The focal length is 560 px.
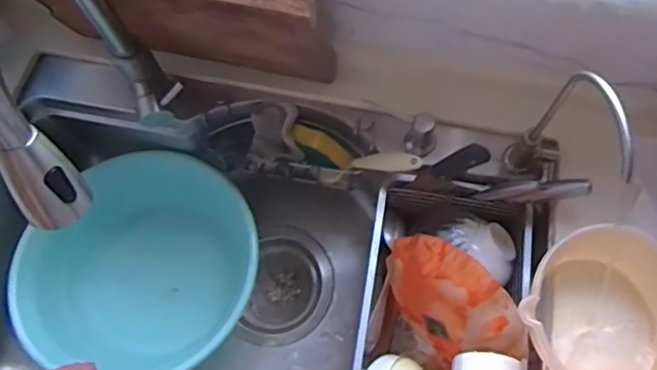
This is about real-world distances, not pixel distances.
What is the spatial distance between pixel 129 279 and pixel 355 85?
457 millimetres

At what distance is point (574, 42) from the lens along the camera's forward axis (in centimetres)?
73.1

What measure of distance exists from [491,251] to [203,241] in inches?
17.94

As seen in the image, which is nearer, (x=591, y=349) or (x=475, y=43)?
(x=591, y=349)

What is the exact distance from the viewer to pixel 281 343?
0.92m

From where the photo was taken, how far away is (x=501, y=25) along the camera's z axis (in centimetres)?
74.7

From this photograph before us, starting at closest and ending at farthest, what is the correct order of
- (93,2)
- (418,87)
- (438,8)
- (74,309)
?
(93,2)
(438,8)
(418,87)
(74,309)

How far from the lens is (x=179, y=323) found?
92.3 cm

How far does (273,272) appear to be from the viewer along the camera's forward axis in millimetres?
990

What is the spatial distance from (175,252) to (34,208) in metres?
0.45

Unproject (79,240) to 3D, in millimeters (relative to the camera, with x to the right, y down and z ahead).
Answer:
(-364, 76, 912)

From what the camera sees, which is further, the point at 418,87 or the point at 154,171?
the point at 154,171

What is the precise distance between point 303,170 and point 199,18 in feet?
1.05

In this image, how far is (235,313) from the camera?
2.656 feet

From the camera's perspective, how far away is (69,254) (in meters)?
0.91

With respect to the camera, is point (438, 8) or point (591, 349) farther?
point (438, 8)

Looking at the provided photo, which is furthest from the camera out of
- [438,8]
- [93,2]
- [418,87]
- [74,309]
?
[74,309]

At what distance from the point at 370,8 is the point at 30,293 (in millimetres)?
627

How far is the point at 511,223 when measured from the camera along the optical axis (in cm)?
81.2

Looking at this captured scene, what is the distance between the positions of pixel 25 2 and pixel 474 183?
68.4cm

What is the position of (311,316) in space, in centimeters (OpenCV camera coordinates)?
(-2.0, 20.3, 93.3)

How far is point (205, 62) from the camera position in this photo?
2.649ft

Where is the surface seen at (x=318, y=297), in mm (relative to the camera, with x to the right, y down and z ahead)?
(-10, 176, 946)
